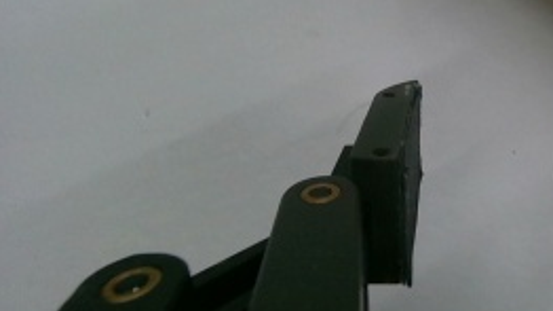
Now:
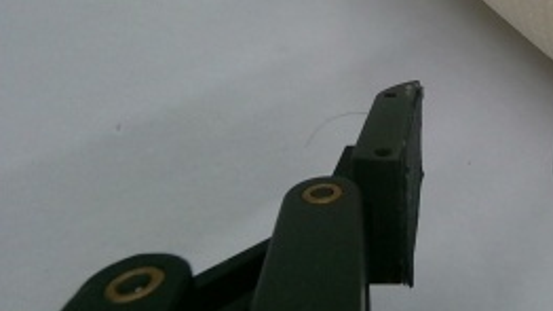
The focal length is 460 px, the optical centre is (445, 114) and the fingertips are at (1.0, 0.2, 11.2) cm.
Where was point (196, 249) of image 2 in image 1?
[207, 244]
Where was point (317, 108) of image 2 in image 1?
[350, 94]
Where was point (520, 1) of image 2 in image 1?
out of view
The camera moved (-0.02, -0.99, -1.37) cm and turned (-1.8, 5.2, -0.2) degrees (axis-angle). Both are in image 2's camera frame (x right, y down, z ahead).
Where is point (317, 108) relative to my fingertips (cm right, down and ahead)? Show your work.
Same point in image 1: (350, 94)
Lens distortion: small
With the camera's turn undone = (350, 94) rotated by (1.8, -5.2, 0.2) degrees = (305, 78)
Shift in y = 78 − 108 = -30 px
Pixels from centre = 78 − 114 = -36 px
Depth = (focal length × move down − pixels from centre × move ahead) / shift = (460 × (-0.99) − (-36) × (-1.37)) / (-30) = (-455.4 − 49.32) / (-30) = -504.72 / (-30) = 16.8 cm
Right of the camera = (x − centre x) × depth / focal length = (317 − 445) × 16.8 / 460 = -4.7 cm
Down from the camera = (y − centre y) × depth / focal length = (108 − 114) × 16.8 / 460 = -0.2 cm
Offset = (right, down, depth) − fingertips = (-4.7, -0.2, 16.8) − (1.0, 0.2, 11.2) = (-5.7, -0.4, 5.6) cm
Between the fingers? no
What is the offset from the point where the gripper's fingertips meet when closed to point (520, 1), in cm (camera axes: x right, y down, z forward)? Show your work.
Same point in image 1: out of view, so can't triangulate
Depth ≈ 16.9 cm
Right of the camera = (x − centre x) × depth / focal length = (520 − 445) × 16.9 / 460 = 2.8 cm
Down from the camera = (y − centre y) × depth / focal length = (1 − 114) × 16.9 / 460 = -4.2 cm
Offset = (right, down, depth) − fingertips = (2.8, -4.2, 16.9) − (1.0, 0.2, 11.2) = (1.8, -4.4, 5.7) cm
Between the fingers? no
